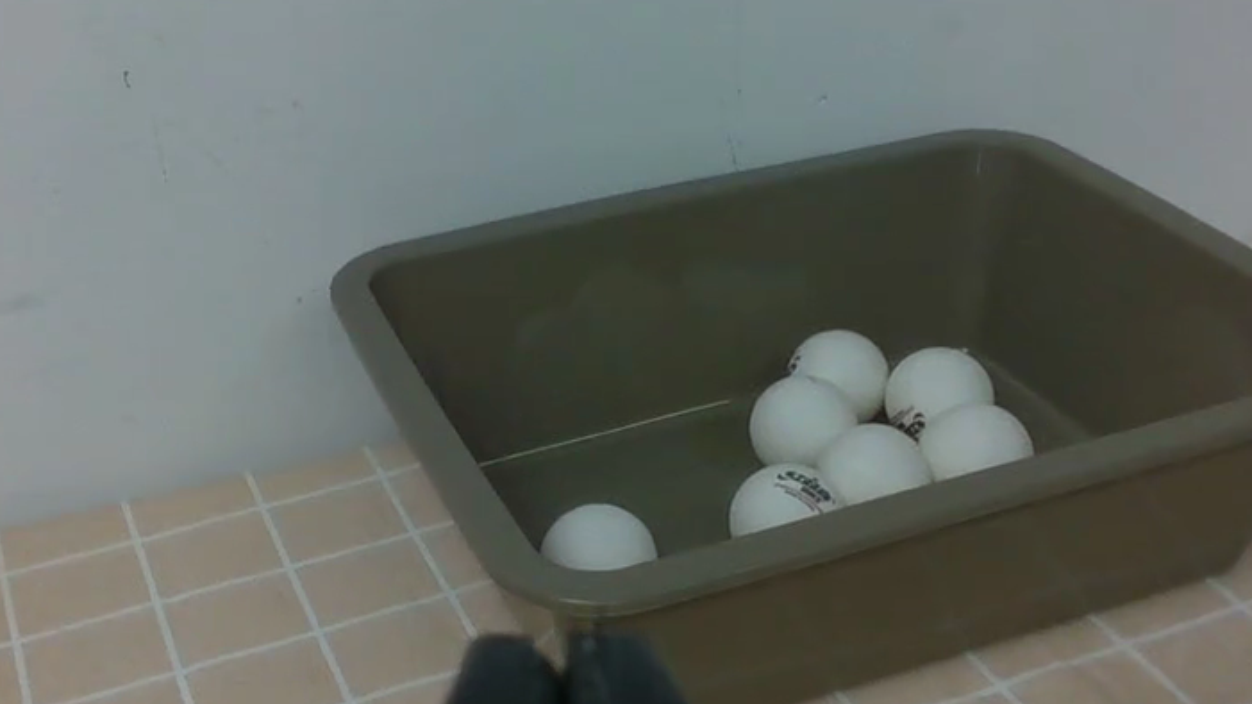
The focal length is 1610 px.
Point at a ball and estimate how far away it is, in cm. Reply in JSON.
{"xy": [840, 356], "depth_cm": 63.5}
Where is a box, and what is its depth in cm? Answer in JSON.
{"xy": [577, 335], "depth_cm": 63.6}
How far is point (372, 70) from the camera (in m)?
0.587
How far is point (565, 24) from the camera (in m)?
0.603
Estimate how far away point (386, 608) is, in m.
0.568
